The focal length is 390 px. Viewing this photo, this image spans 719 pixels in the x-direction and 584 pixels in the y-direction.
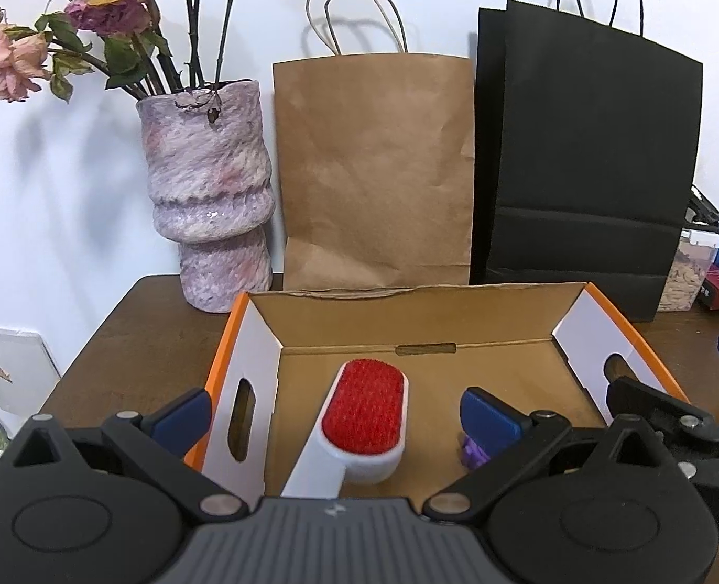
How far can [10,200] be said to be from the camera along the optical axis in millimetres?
449

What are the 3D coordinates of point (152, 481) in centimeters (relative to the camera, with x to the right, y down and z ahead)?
(-4.0, 3.7, 6.2)

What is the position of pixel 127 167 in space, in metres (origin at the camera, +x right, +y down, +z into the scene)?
(-0.305, -0.167, 0.435)

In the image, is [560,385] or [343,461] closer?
[343,461]

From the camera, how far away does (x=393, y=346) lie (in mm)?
363

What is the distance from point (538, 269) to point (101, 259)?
1.965 feet

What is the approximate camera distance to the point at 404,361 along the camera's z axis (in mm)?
350

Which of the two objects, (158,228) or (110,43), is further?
(158,228)

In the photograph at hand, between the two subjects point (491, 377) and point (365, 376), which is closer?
point (365, 376)

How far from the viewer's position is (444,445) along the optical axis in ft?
0.894

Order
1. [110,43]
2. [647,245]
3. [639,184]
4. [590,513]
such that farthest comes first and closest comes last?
1. [647,245]
2. [639,184]
3. [110,43]
4. [590,513]

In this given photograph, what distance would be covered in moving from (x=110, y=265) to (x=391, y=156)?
1.474ft

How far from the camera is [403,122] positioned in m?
0.351

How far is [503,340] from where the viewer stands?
36.8 centimetres

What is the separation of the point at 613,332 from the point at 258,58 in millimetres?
455

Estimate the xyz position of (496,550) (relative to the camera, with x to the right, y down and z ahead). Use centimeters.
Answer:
(2.1, 3.9, 4.7)

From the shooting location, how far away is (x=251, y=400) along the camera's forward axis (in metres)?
0.273

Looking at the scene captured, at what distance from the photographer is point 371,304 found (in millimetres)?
337

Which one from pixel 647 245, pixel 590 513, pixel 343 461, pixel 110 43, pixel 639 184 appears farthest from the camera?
pixel 647 245

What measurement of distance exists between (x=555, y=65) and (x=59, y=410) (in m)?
0.557

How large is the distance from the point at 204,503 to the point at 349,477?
0.157 metres

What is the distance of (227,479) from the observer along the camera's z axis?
20.0 cm

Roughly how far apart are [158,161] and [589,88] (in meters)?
0.409
